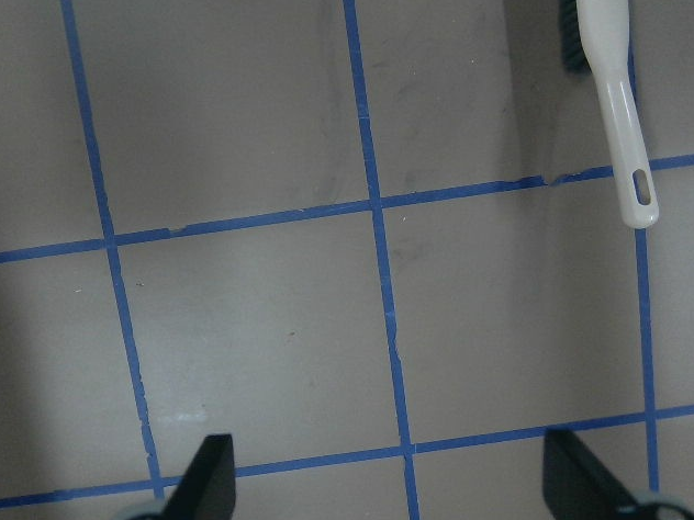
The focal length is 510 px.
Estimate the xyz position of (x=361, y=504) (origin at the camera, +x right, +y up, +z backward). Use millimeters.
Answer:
(15, -242, -504)

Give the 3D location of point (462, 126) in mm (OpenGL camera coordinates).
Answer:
(104, 119, -452)

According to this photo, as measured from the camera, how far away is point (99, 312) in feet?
1.561

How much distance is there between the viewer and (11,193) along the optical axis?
0.459 m

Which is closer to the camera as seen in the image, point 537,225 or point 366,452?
point 537,225

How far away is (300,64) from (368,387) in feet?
0.997

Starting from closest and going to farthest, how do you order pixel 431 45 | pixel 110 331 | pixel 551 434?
pixel 551 434, pixel 431 45, pixel 110 331

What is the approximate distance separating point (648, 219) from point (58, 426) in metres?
0.551

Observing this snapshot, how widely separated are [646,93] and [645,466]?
14.14 inches

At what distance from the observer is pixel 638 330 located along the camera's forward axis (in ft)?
1.571

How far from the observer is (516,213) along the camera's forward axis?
1.519 feet

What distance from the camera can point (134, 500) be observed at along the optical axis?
50.4 cm

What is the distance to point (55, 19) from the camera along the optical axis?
0.437 meters

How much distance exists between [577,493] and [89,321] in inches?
18.17

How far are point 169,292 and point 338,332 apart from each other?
162 millimetres

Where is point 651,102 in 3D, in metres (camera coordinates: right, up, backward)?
(0.273, 0.141, -0.449)

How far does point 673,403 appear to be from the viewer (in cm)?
48.9

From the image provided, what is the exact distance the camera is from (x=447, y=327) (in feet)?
1.569

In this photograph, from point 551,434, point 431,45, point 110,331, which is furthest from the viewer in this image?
point 110,331

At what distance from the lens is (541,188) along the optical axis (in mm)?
460

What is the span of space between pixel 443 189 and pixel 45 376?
414 mm

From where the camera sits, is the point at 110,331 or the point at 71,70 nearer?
the point at 71,70
